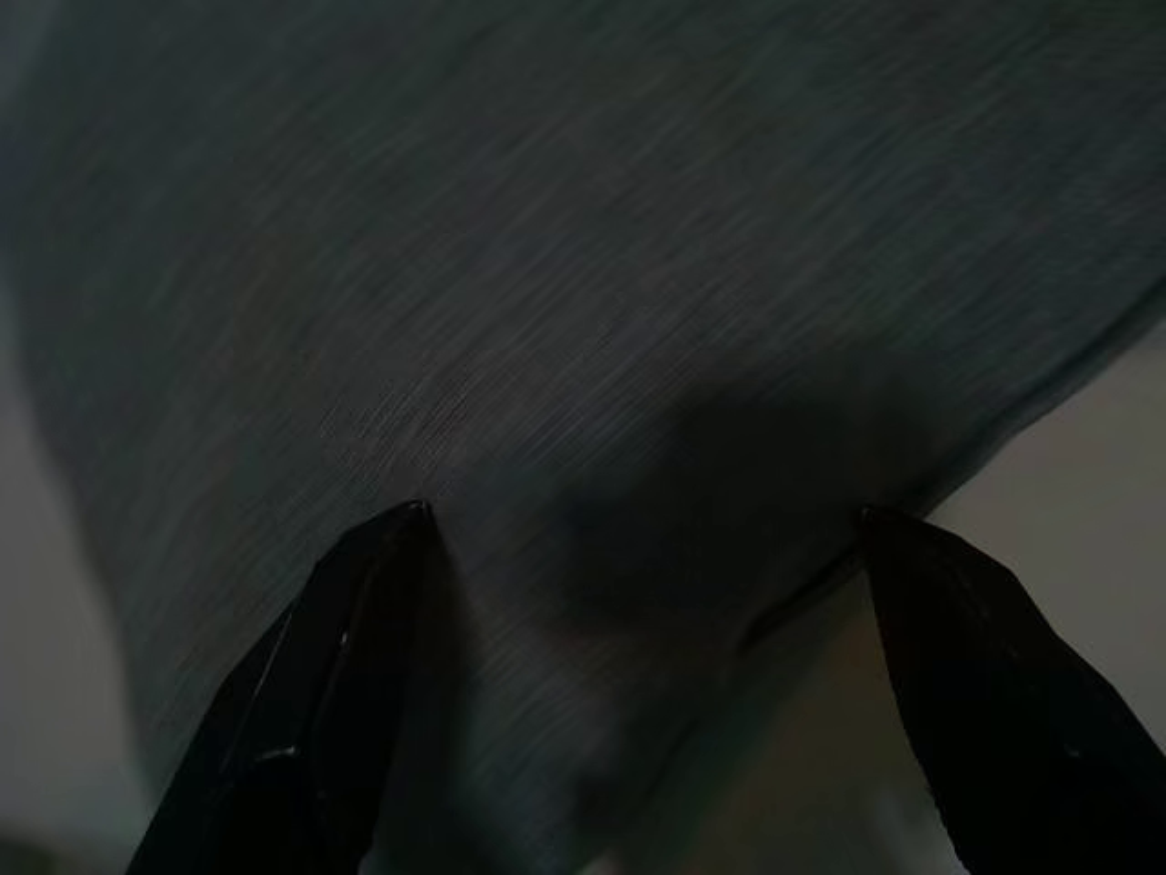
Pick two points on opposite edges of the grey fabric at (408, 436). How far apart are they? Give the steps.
Physical span ≈ 16.3 cm
Opposite edges: (46, 436), (1002, 436)
Span in pixels = 1002 - 46 = 956 px
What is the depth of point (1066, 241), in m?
0.093
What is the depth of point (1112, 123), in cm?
9.2
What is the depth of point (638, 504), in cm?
10.2
